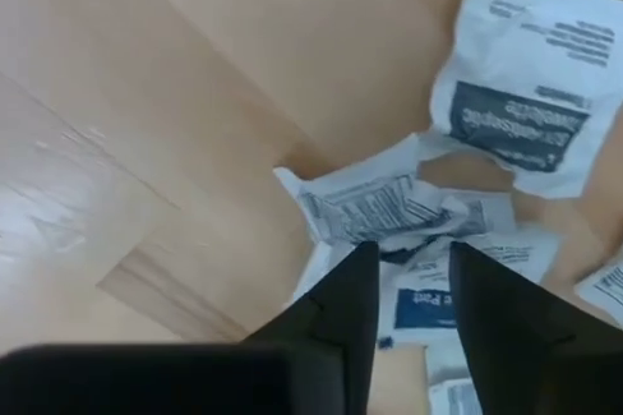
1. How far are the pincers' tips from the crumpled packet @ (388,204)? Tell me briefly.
Measured from the fingertips, the crumpled packet @ (388,204) is 16 mm away.
